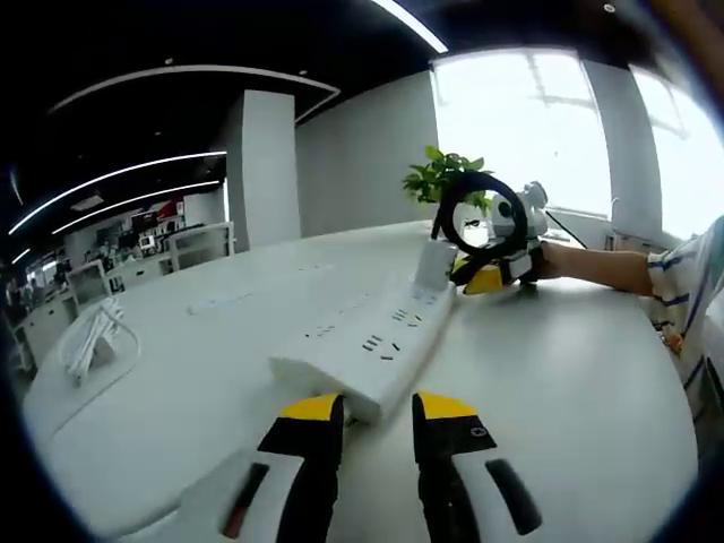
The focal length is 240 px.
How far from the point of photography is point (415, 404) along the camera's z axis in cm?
9.6

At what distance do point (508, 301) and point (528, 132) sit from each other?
2300 millimetres

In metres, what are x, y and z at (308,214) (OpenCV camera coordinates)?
(-1.015, -1.118, 3.544)

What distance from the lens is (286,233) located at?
275.7 centimetres

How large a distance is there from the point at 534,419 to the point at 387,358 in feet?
0.308

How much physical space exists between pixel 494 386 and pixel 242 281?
0.428m

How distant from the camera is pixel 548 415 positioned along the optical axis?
0.093 meters

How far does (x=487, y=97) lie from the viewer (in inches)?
63.37

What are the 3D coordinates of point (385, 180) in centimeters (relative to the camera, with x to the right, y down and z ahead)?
(14.1, -121.3, 257.2)

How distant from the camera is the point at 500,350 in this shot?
0.161 m

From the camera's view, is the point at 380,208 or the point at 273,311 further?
the point at 380,208

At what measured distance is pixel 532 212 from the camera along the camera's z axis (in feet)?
0.855

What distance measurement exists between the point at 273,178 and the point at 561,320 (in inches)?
115.01

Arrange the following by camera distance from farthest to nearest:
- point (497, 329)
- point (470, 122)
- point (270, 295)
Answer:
point (470, 122)
point (270, 295)
point (497, 329)

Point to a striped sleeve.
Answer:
(681, 275)

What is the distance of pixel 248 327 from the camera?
0.224 meters

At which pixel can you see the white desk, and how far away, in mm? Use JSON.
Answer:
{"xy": [566, 385], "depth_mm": 109}

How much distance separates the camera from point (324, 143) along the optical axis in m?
2.917
